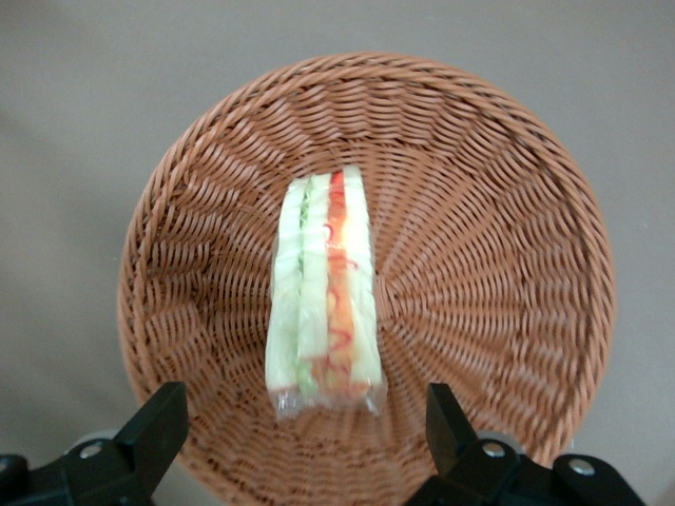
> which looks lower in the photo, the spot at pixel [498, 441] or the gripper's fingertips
the spot at pixel [498, 441]
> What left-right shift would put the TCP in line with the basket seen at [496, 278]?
12.0 centimeters right
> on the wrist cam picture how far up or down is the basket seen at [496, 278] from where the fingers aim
1.8 centimeters up
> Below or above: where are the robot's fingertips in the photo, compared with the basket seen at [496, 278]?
below
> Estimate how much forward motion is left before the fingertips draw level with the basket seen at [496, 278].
12.2 centimeters
